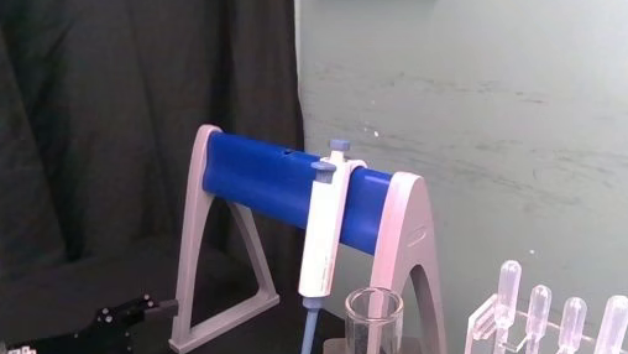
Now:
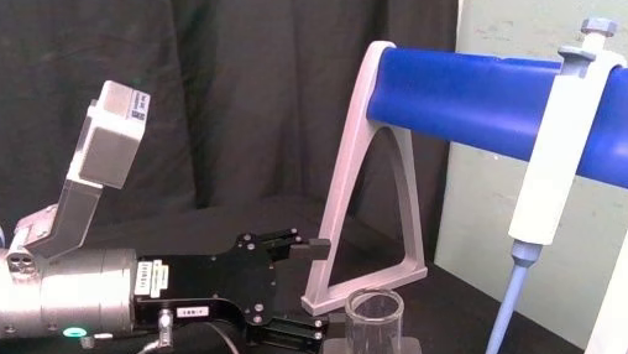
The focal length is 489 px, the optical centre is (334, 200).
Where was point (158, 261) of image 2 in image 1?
[26, 347]
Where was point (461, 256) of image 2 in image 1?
hidden
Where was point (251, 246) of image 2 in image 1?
[109, 319]
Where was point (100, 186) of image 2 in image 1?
out of view
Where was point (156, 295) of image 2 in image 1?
out of view
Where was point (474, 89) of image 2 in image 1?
[274, 174]
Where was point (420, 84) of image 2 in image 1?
[239, 166]
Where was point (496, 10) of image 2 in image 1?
[327, 56]
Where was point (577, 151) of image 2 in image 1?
[334, 232]
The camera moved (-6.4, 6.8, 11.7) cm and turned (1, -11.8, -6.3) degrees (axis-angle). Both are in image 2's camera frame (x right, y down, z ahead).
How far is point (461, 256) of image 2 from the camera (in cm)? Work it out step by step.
Same point in image 1: hidden, so can't triangulate
Depth by eye ≈ 103.8 cm
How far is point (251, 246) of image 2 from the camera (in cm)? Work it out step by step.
Same point in image 1: (109, 319)
Lens distortion: small
Corrected for the turn = (109, 319) rotated by (-1, 11.8, 6.3) degrees = (210, 301)
Shift in y = 301 - 246 = 55 px
Pixels from centre = 301 - 200 = 101 px
Depth = (focal length · move down - pixels from centre · move ahead) / shift = (489 · 6.8 - 101 · 11.7) / 55 = (3325.2 - 1181.7) / 55 = 2143.5 / 55 = 39.0 cm
